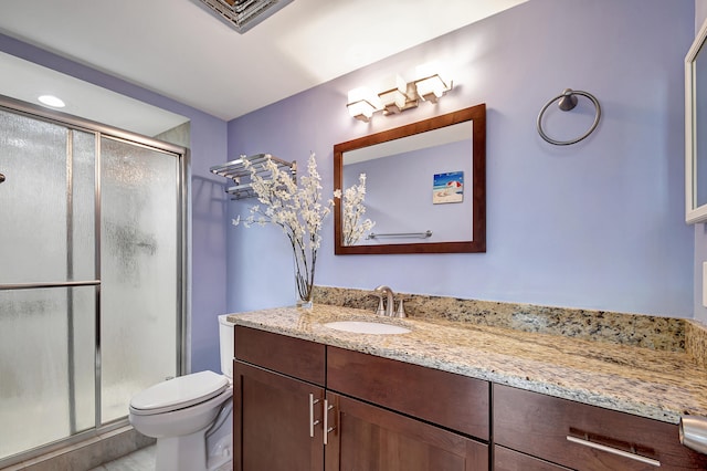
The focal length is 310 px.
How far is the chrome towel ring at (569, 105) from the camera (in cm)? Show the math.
Edge pixels: (536, 118), (601, 118)
Real span ≈ 23.9 cm
Span in pixels = 601 - 536 = 65 px
Depth = focal length * real span / span in pixels = 310 * 23.9 / 65 = 114.0 cm
